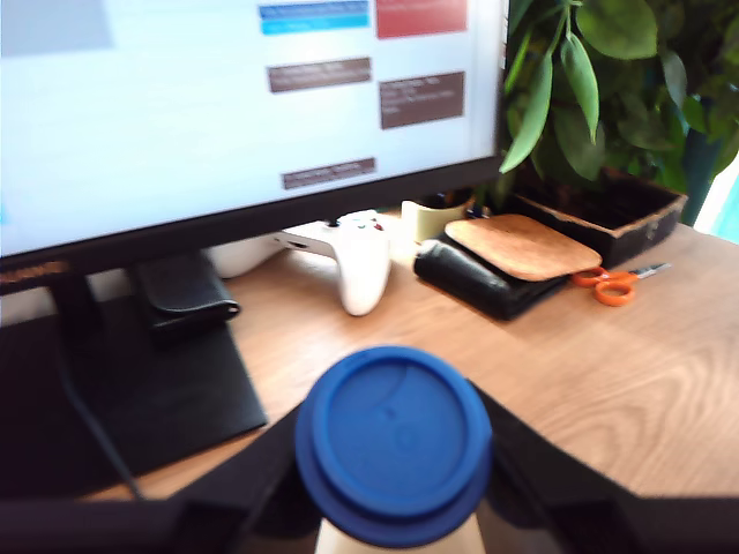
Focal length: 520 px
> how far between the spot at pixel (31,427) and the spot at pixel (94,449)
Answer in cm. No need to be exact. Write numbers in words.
Five centimetres
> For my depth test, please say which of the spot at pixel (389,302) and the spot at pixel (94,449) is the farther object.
The spot at pixel (389,302)
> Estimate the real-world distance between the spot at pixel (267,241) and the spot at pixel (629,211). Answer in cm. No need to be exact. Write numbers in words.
Thirty-seven centimetres
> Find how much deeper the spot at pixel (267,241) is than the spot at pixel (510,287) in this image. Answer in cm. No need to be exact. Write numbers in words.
Eight centimetres
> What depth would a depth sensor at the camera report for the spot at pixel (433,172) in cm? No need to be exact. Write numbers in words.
Thirty-two centimetres
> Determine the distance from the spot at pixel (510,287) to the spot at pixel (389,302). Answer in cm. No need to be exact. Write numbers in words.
Ten centimetres
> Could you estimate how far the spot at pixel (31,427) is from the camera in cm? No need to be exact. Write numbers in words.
Thirty-one centimetres
